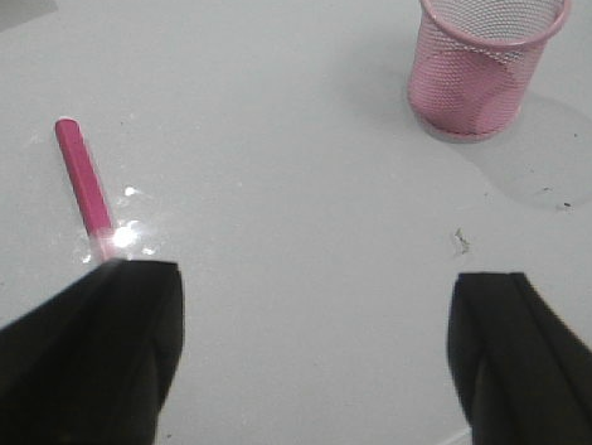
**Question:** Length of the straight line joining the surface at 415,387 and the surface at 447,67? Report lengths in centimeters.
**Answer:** 18.9 cm.

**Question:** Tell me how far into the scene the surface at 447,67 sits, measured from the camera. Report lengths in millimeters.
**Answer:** 370 mm.

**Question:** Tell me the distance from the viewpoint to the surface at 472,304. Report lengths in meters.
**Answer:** 0.101 m.

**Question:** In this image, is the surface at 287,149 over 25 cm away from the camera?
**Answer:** Yes.

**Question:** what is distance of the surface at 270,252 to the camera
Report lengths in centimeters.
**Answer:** 39.2 cm.

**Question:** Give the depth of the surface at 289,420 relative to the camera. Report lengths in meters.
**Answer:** 0.348 m.

